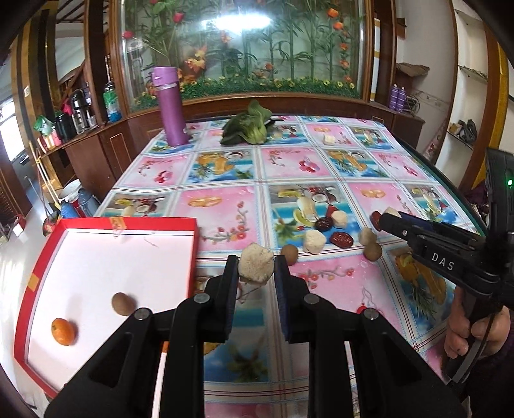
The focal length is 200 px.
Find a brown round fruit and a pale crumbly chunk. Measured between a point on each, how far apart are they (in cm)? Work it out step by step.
Brown round fruit: pixel (123, 303), depth ≈ 14.6 cm
Pale crumbly chunk: pixel (256, 266), depth ≈ 11.3 cm
Offset across the image ≈ 14.2 cm
Depth offset = 14.6 − 11.3 = 3.3 cm
Straight-line distance = √(offset across the image² + depth offset²) = √(14.2² + 3.3²) = 14.6 cm
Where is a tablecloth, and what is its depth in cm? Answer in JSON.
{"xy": [321, 283], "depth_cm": 19.2}
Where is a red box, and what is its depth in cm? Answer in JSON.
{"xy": [109, 222], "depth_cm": 22.2}
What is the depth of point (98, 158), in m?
1.065
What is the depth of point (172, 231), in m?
0.238
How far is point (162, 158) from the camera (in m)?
0.427
